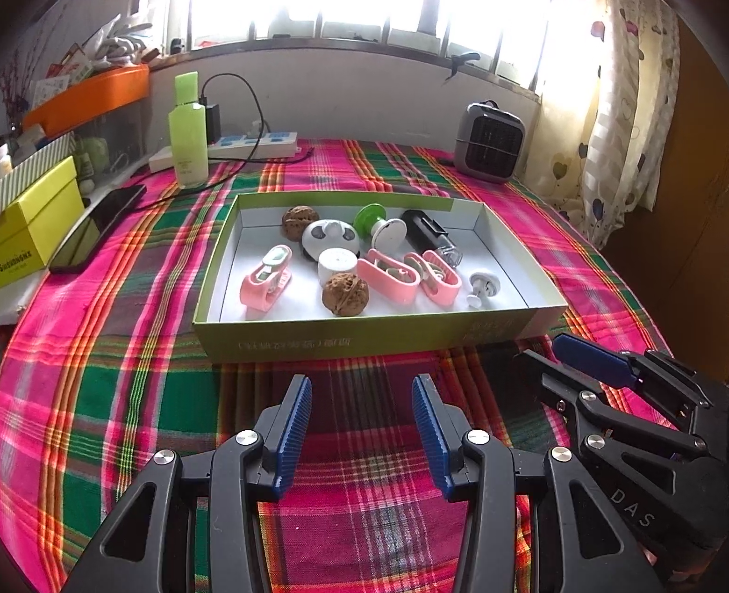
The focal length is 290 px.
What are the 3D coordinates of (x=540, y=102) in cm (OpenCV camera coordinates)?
(47.3, -52.7, 53.4)

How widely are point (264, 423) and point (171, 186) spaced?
37.4 centimetres

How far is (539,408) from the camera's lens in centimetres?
15.1

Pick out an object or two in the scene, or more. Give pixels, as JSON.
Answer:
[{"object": "window", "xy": [361, 14]}]

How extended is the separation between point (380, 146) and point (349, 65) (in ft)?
0.680

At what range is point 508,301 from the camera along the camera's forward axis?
0.708 ft

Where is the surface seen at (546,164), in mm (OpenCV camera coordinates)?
(474, -348, 583)

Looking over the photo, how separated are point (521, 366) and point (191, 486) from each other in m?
0.146

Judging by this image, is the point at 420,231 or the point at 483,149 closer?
the point at 420,231

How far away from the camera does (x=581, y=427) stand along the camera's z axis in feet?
0.244

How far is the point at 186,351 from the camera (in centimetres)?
14.9

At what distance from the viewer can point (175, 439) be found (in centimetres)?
11.2

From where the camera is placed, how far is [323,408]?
0.140 metres

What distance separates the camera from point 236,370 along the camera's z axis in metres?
0.147

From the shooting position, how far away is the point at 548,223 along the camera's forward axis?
14.38 inches

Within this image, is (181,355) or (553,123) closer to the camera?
(181,355)

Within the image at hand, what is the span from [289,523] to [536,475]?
4.06 inches

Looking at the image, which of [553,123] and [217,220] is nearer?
[217,220]
